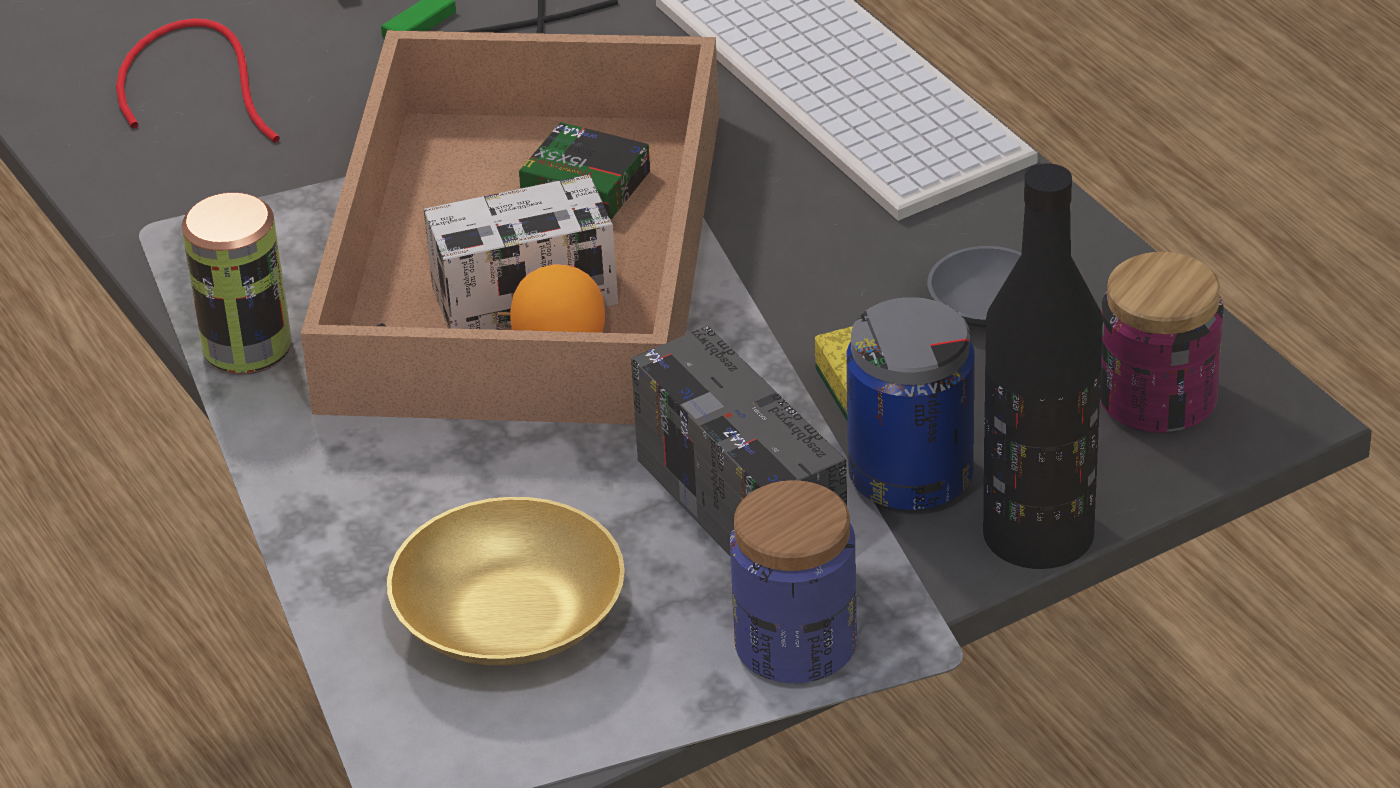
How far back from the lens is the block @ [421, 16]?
2.94 meters
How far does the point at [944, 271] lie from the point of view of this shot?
2.65 meters
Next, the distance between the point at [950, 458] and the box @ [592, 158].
0.46 meters
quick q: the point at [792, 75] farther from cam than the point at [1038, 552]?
Yes
